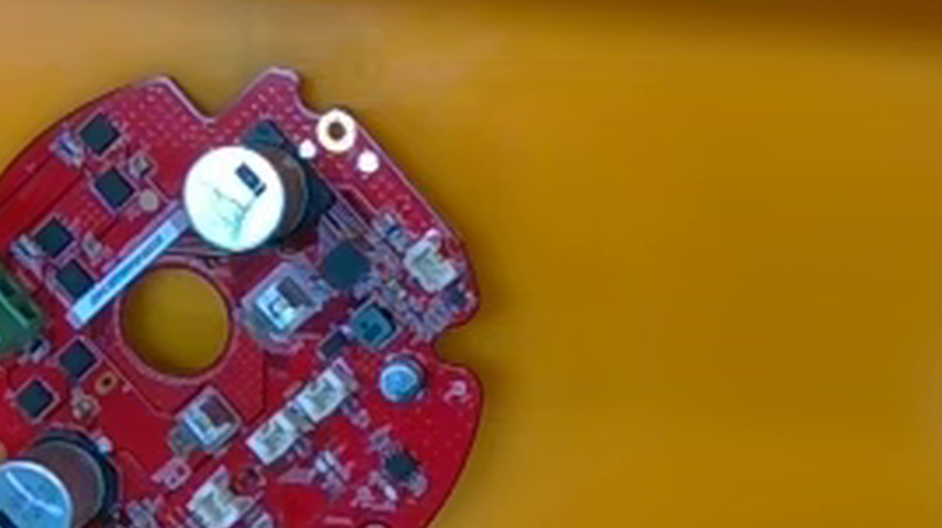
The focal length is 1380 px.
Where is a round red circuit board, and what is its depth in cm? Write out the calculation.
Position in the image: (327, 417)
Edges: (92, 451), (412, 185)
Apparent size = sqrt((412 - 92)**2 + (451 - 185)**2) = 416 px
Actual size ~ 7.3 cm
Distance from the camera = focal length * actual size / apparent size = 1380 * 7.3 / 416 = 24.2 cm
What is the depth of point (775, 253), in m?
0.238
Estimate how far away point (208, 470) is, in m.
0.238
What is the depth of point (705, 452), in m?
0.251
